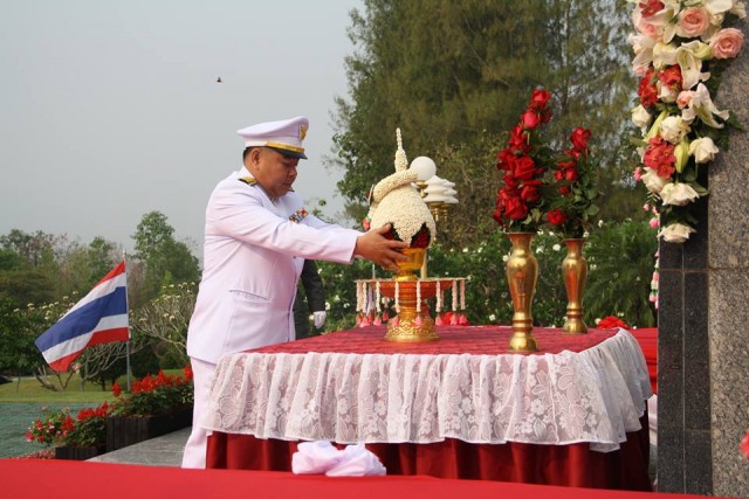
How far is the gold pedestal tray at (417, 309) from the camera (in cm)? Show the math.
Opposite edges: (366, 287), (464, 284)
Physical span ~ 43.4 cm
Span in the image = sqrt((464 - 366)**2 + (287 - 284)**2) = 98 px
Focal length ~ 960 px
Distance = focal length * physical span / span in the image = 960 * 43.4 / 98 = 425.1 cm
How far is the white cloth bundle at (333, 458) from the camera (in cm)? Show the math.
Opposite edges: (291, 461), (385, 467)
Physical span ~ 21.2 cm
Span in the image = sqrt((385 - 291)**2 + (467 - 461)**2) = 94 px
Distance = focal length * physical span / span in the image = 960 * 21.2 / 94 = 216.5 cm
